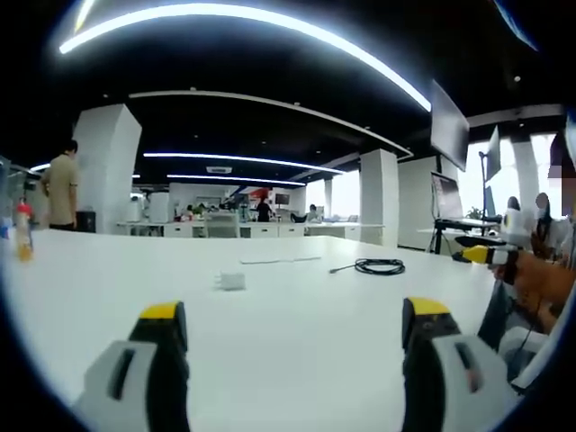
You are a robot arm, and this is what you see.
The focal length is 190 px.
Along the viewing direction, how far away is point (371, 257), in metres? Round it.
I'd estimate 0.68 m.

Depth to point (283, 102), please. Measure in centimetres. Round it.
The depth is 266 cm.

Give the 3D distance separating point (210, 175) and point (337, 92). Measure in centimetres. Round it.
The distance is about 438 cm.

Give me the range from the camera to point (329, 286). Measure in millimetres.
I'd say 397 mm.

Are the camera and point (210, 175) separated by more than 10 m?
Nope.

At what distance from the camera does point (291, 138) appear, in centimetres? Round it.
Somewhere near 416 cm.

